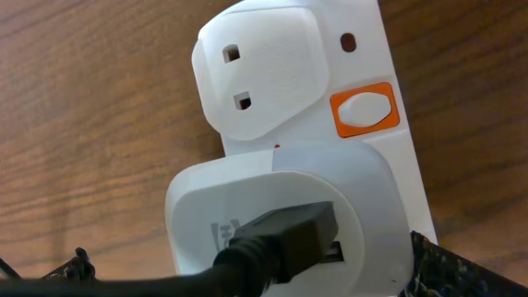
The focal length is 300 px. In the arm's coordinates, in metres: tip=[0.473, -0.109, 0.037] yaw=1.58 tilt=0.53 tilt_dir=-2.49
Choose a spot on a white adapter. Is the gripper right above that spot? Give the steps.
White adapter: at (237, 196)
Where the gripper would land: (268, 238)
Gap right in the picture ≈ 0.005 m (measured in the arm's xy plane; from this camera angle, the point appears left of the landing spot)
Gap up in the picture ≈ 0.026 m
Picture right, in the arm's axes = (cos(yaw), sin(yaw)) = (cos(1.58), sin(1.58)) = (-0.009, 1.000)
Picture up, in the arm's axes = (-sin(yaw), cos(yaw)) = (-1.000, -0.009)
Move = gap right × picture right + gap up × picture up = 0.005 × (-0.009, 1.000) + 0.026 × (-1.000, -0.009) = (-0.026, 0.005) m
New position = tip + move = (0.473, -0.109) + (-0.026, 0.005) = (0.447, -0.104) m
Distance to move = √((-0.026)² + 0.005²) = 0.026 m
Lined up (within 0.02 m)? 0.026 ≥ 0.02, so no
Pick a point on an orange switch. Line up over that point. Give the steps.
Orange switch: at (364, 109)
Where the gripper would land: (268, 238)
Gap right in the picture ≈ 0.038 m
Gap up in the picture ≈ 0.054 m
Picture right, in the arm's axes = (cos(yaw), sin(yaw)) = (cos(1.58), sin(1.58)) = (-0.009, 1.000)
Picture up, in the arm's axes = (-sin(yaw), cos(yaw)) = (-1.000, -0.009)
Move = gap right × picture right + gap up × picture up = 0.038 × (-0.009, 1.000) + 0.054 × (-1.000, -0.009) = (-0.054, 0.038) m
New position = tip + move = (0.473, -0.109) + (-0.054, 0.038) = (0.419, -0.071) m
Distance to move = √((-0.054)² + 0.038²) = 0.066 m
Lined up before moving (within 0.02 m)? 0.066 ≥ 0.02, so no
